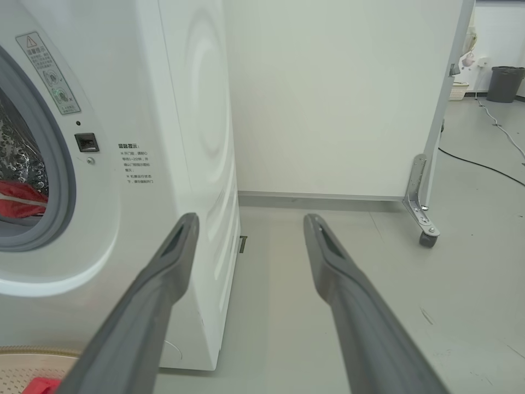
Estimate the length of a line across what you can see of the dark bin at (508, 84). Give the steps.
Actual span: about 23.7 cm
Opposite edges: (490, 81), (519, 86)
Span in pixels = sqrt((519 - 490)^2 + (86 - 81)^2) = 29 px
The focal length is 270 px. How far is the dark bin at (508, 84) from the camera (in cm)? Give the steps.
Depth = focal length * actual span / span in pixels = 270 * 23.7 / 29 = 220.7 cm
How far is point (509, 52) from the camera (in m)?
2.218
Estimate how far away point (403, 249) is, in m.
0.759
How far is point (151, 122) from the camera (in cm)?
24.8
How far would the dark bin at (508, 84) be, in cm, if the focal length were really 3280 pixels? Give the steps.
Depth = focal length * actual span / span in pixels = 3280 * 23.7 / 29 = 2680.6 cm
